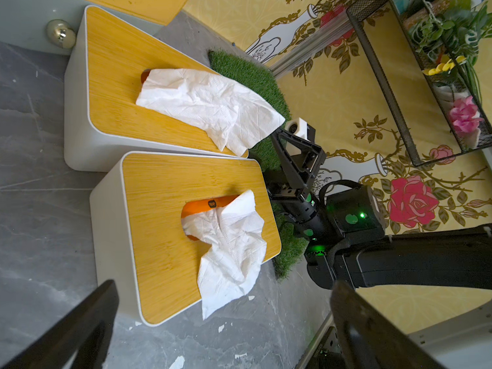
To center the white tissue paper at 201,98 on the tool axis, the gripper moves 2.0 cm to the left and 4.9 cm up.
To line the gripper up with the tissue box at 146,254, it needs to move 5.8 cm to the left.
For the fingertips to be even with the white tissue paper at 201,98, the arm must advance 16.0 cm.
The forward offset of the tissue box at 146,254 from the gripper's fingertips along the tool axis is 6.0 cm.
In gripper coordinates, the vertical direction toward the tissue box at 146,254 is down.
